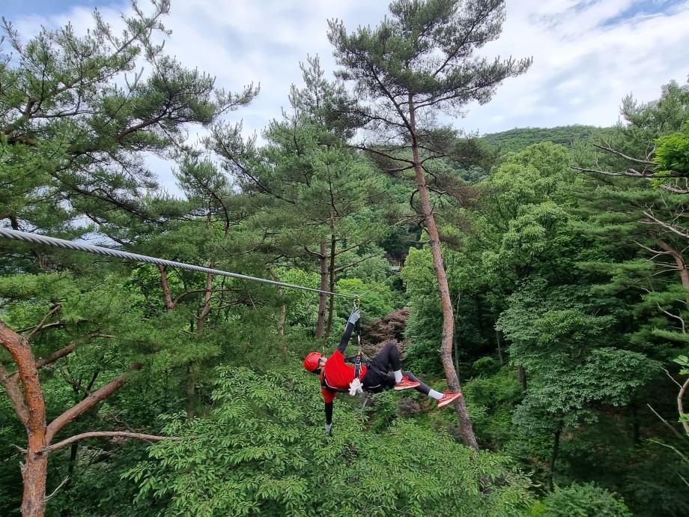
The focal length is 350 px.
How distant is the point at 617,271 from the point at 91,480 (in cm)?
1122

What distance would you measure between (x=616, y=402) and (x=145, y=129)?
12312 mm

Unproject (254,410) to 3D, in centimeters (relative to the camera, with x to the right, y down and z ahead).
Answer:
(-132, 221, 513)

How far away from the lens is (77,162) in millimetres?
6672

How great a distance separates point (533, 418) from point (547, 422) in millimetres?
329

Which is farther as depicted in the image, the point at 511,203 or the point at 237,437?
the point at 511,203

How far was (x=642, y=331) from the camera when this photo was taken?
7516 mm

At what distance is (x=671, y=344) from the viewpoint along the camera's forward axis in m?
8.03

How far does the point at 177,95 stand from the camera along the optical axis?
713 centimetres

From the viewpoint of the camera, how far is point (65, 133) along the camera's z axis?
17.3ft

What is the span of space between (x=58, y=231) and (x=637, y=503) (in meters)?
13.0

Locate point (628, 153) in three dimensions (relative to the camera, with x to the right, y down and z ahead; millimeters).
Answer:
(6966, -2561, 8617)

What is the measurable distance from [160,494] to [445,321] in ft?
21.2

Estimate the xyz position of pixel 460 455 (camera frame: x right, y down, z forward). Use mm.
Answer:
(1782, 3027, 5414)

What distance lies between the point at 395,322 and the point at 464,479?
13.6 m

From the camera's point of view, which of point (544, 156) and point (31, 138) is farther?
point (544, 156)

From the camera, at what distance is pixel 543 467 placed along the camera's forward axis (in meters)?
9.62

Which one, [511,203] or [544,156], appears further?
[544,156]

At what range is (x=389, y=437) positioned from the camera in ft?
19.8

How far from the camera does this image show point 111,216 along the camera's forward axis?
7.10 metres

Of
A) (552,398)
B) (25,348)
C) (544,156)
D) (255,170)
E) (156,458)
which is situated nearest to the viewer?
(25,348)

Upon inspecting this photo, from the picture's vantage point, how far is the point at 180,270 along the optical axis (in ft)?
30.4

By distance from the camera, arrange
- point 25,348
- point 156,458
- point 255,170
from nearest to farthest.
point 25,348, point 156,458, point 255,170
